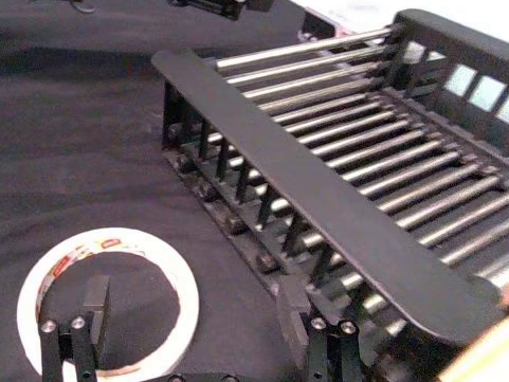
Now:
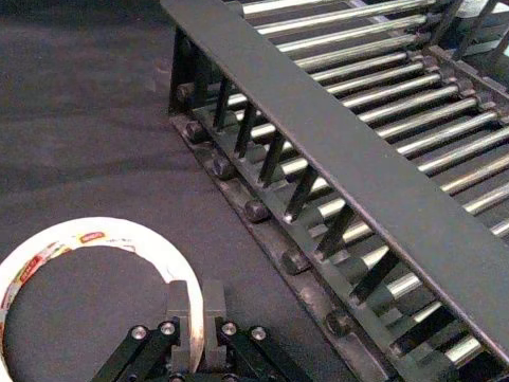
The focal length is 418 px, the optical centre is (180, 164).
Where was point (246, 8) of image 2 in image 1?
[225, 62]
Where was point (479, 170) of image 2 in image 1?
[425, 188]
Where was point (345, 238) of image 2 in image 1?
[306, 243]
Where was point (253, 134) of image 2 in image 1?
[231, 164]
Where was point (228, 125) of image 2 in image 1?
[210, 157]
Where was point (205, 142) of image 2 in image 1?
[193, 171]
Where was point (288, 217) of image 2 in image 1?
[258, 226]
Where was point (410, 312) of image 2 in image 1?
[361, 300]
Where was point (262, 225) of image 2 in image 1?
[240, 236]
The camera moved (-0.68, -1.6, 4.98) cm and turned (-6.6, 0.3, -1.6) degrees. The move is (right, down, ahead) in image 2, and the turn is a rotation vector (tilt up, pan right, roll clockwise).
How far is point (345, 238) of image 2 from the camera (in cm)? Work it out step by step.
Same point in image 1: (306, 243)
Lens distortion: small
Corrected for the turn = (306, 243) rotated by (6.6, -0.3, 1.6) degrees = (300, 197)
Shift in x = 300 - 345 = -45 px
Pixels from centre = 300 - 180 = 120 px
Depth = (focal length * move right - pixels from centre * move ahead) / shift = (418 * (-0.68) - 120 * 4.98) / (-45) = (-284.24 - 597.6) / (-45) = -881.84 / (-45) = 19.6 cm
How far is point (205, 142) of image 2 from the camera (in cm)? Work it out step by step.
Same point in image 1: (193, 171)
Lens distortion: small
Corrected for the turn = (193, 171) rotated by (6.6, -0.3, 1.6) degrees = (191, 123)
Shift in y = 123 - 142 = -19 px
Pixels from centre = 123 - 164 = -41 px
Depth = (focal length * move down - pixels from centre * move ahead) / shift = (418 * (-1.6) - (-41) * 4.98) / (-19) = (-668.8 - (-204.18)) / (-19) = -464.62 / (-19) = 24.5 cm
